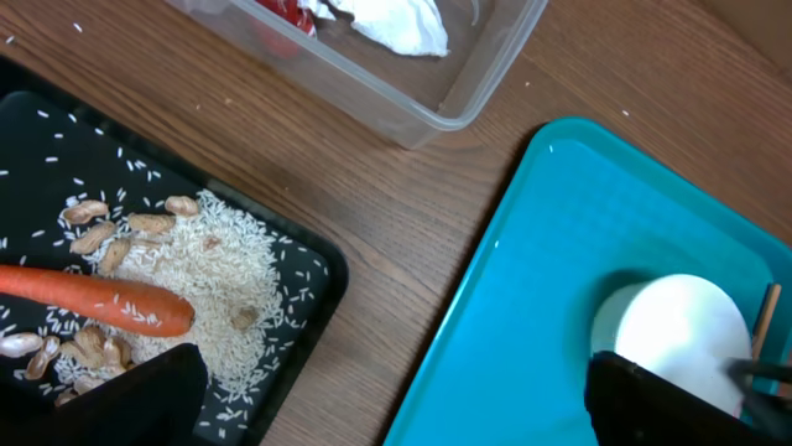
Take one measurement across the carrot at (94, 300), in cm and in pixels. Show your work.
Physical size ≈ 2.5 cm
Endpoints: (90, 317), (100, 277)
Size in pixels = sqrt((100 - 90)^2 + (317 - 277)^2) = 41 px
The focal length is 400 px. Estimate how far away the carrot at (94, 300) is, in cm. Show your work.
Distance from the camera = focal length * physical size / size in pixels = 400 * 2.5 / 41 = 24.4 cm
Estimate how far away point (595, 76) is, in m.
0.363
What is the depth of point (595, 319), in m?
0.341
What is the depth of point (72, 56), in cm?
27.9
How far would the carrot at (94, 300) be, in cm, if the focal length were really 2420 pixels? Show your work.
Distance from the camera = focal length * physical size / size in pixels = 2420 * 2.5 / 41 = 147.6 cm
